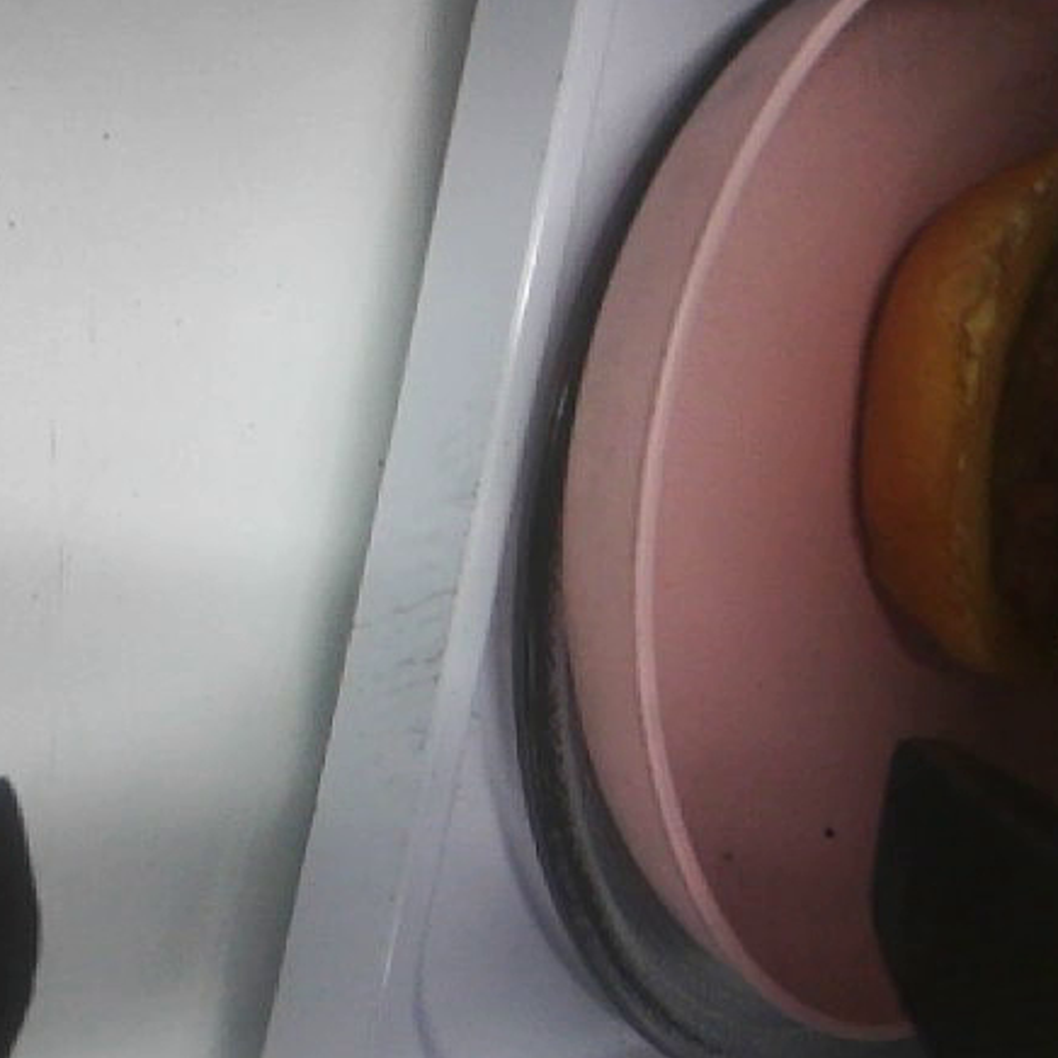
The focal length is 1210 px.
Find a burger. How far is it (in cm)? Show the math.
Location: (1032, 423)
Edge pixels: (1033, 158), (1033, 673)
Apparent span = 673 − 158 = 515 px
Actual span ≈ 10.2 cm
Distance from the camera = focal length × actual span ÷ apparent span = 1210 × 10.2 ÷ 515 = 24.0 cm
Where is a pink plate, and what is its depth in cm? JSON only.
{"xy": [753, 685], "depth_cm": 24.7}
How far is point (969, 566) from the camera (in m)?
0.235
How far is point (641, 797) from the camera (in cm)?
17.7
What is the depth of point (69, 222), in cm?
18.9
